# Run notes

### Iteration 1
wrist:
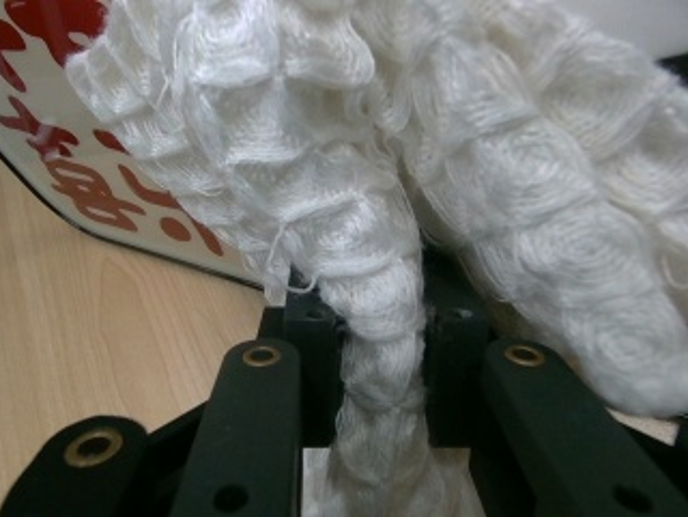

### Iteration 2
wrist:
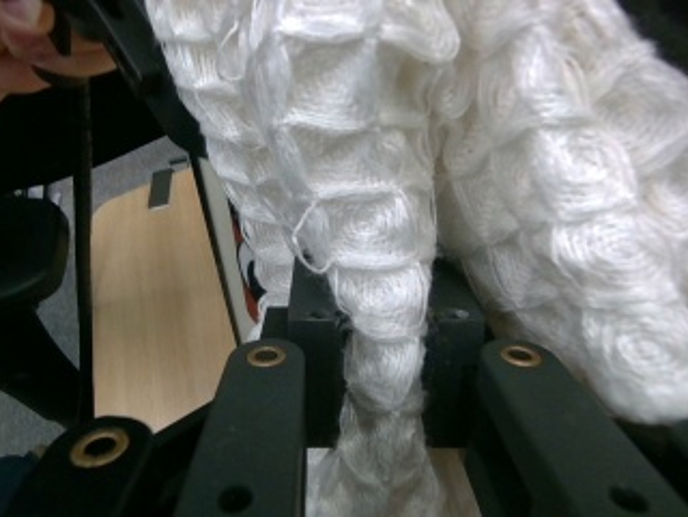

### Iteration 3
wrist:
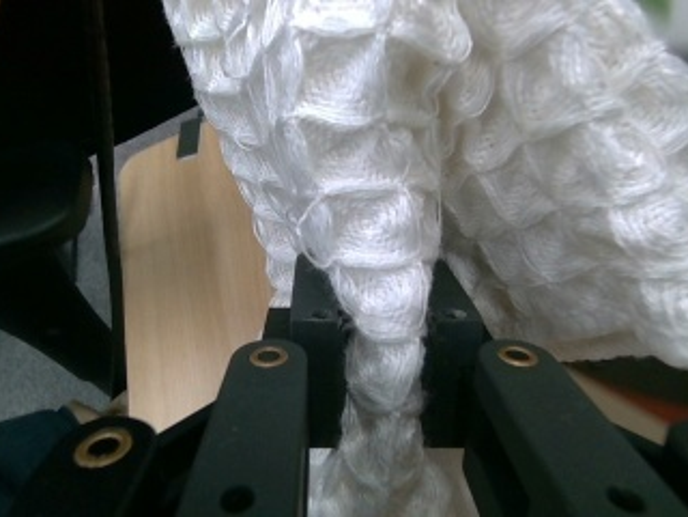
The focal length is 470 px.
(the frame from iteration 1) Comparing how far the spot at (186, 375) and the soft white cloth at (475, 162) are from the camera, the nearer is the soft white cloth at (475, 162).
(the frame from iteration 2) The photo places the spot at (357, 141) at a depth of 7 cm.
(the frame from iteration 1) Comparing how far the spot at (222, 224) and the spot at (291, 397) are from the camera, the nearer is the spot at (291, 397).
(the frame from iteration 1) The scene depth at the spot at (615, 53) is 6 cm.
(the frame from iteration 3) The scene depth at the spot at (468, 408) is 8 cm.
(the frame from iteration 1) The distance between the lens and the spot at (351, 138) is 7 cm.
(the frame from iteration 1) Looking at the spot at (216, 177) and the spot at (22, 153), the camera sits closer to the spot at (216, 177).
